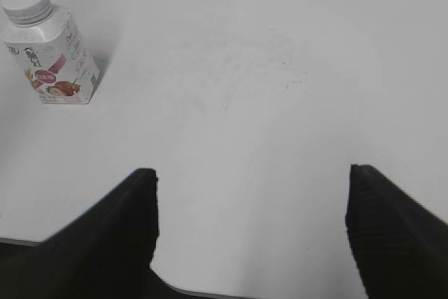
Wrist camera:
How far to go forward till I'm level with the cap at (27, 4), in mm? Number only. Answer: 272
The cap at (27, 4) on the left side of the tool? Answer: yes
